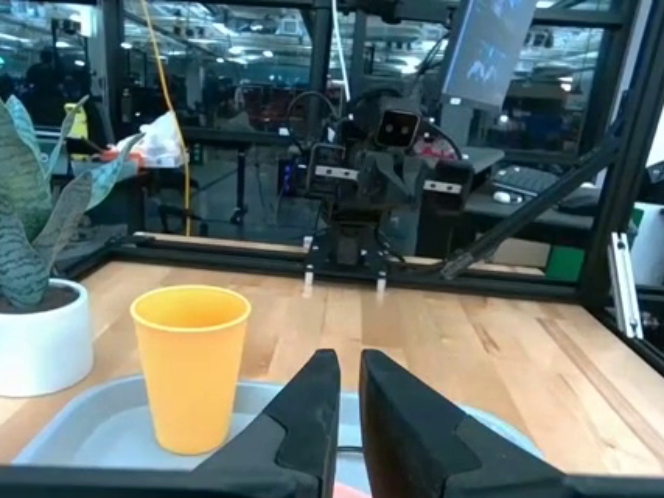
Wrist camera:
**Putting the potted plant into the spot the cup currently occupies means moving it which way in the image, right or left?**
Right

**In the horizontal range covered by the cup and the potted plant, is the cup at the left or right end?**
Right

